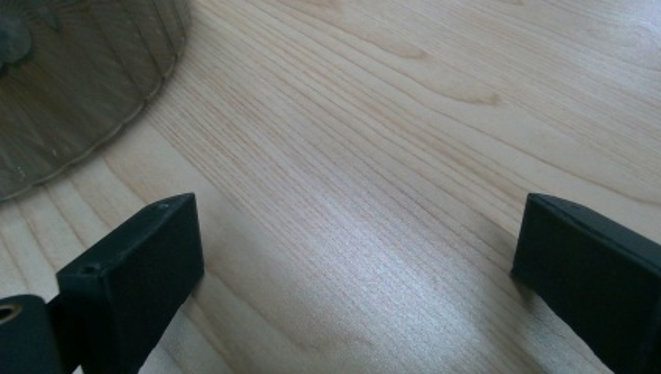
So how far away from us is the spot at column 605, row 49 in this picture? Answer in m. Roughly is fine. 0.14 meters
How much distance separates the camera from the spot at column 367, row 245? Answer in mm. 99 millimeters
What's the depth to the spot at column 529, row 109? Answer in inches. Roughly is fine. 5 inches
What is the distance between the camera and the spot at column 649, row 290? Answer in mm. 55 millimeters
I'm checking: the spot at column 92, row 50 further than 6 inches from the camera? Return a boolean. false
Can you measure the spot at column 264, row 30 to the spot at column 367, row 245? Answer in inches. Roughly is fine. 4 inches
